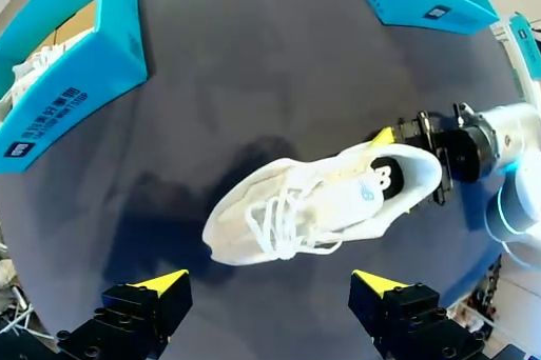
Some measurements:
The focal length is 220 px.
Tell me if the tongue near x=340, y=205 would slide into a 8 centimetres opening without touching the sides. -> Yes
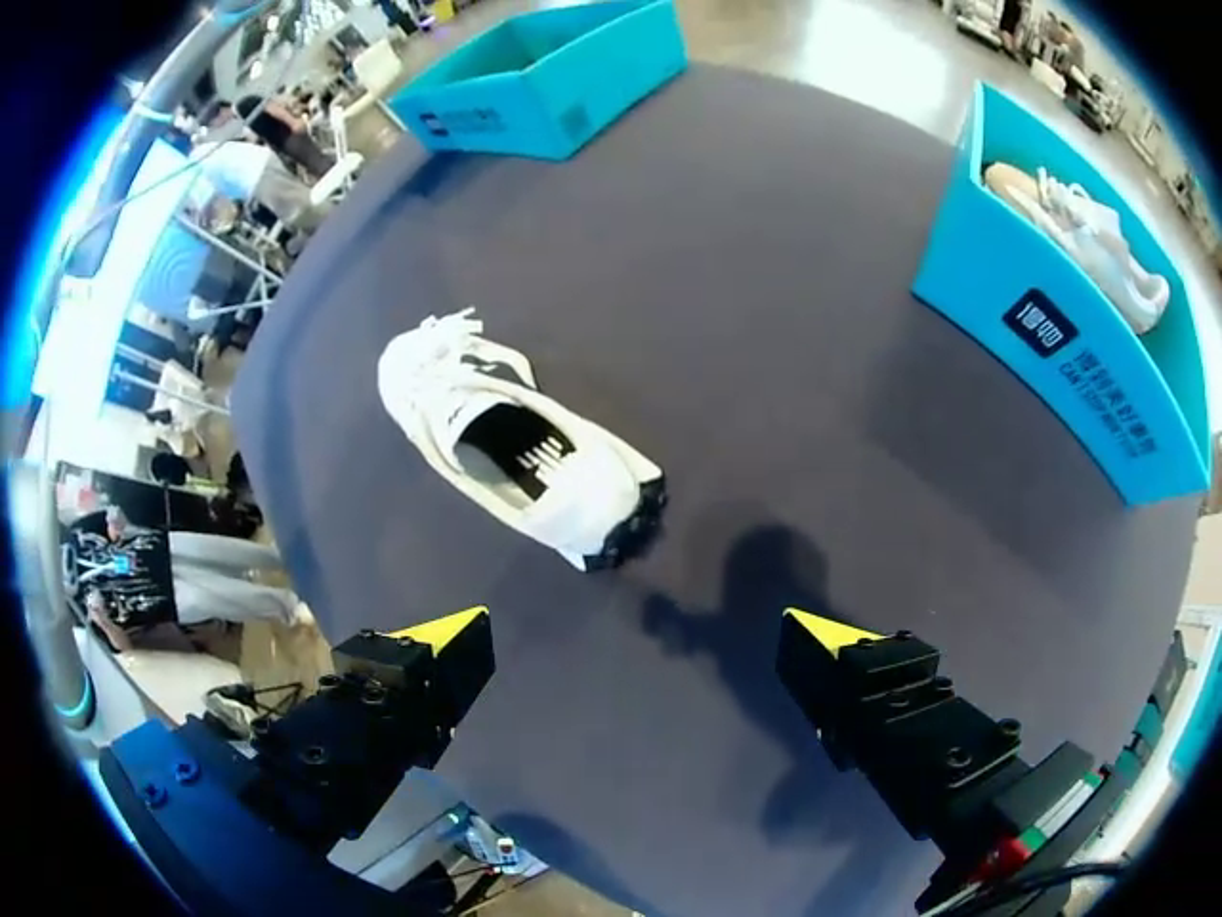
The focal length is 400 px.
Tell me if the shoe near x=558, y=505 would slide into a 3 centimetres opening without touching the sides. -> No
